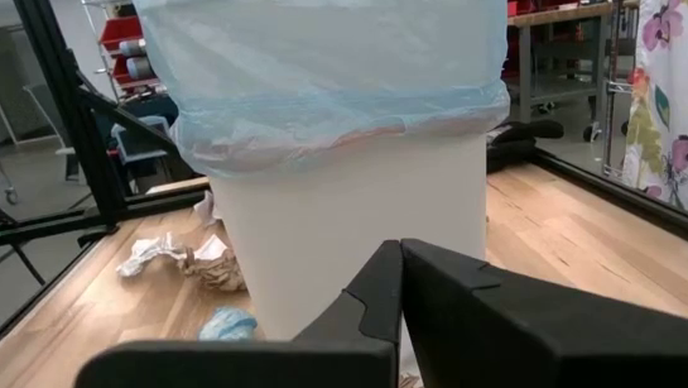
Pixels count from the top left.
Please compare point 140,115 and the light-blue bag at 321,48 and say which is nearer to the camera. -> the light-blue bag at 321,48
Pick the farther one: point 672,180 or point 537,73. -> point 537,73
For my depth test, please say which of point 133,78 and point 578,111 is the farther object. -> point 578,111
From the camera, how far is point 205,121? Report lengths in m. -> about 0.23 m
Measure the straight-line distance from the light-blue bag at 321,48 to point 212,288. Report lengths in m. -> about 0.35 m
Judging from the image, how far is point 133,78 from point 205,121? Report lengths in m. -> about 2.81 m
